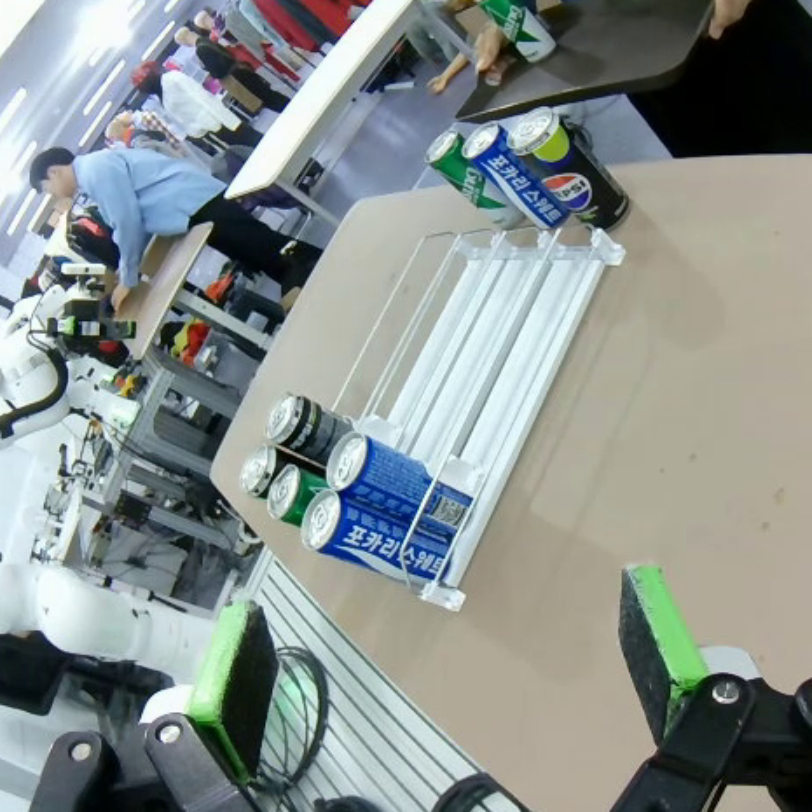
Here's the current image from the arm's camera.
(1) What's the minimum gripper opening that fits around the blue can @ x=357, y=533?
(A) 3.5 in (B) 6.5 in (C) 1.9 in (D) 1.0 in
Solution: C
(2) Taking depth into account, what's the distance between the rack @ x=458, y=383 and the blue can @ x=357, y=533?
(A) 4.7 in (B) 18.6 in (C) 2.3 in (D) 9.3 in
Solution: D
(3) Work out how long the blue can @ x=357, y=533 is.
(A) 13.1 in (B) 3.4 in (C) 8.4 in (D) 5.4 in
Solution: D
